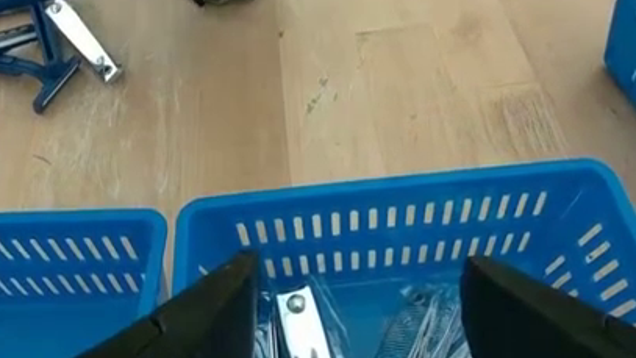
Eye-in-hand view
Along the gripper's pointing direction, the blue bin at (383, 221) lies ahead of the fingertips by 8 cm.
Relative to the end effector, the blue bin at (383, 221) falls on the right.
